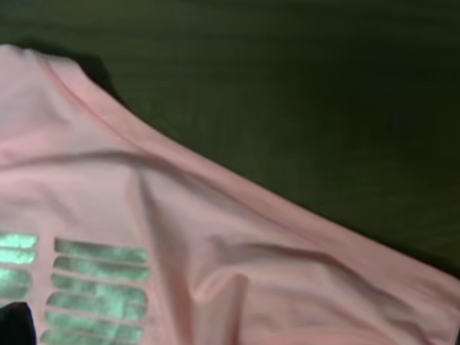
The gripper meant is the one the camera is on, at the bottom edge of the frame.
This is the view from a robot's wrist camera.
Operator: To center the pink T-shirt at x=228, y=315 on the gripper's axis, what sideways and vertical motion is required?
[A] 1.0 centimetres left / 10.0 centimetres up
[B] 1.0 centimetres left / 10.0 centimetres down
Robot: B
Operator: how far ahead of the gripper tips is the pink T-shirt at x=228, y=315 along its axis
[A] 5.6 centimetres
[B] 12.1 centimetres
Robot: B
